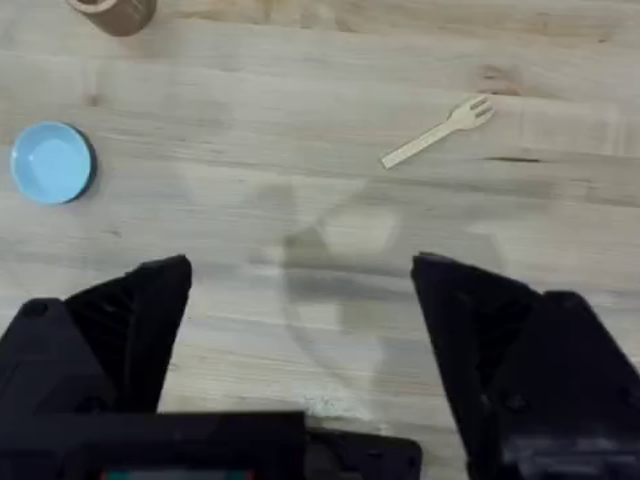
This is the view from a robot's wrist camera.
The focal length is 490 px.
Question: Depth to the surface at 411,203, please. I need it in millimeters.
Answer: 467 millimeters

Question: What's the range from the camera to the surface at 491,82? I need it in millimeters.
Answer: 460 millimeters

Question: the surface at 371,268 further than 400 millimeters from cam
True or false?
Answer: True

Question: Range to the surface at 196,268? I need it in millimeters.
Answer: 473 millimeters

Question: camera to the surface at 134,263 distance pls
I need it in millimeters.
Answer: 475 millimeters

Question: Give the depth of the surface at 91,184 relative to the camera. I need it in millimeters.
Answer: 469 millimeters

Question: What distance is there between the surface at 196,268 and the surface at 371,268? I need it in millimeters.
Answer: 170 millimeters

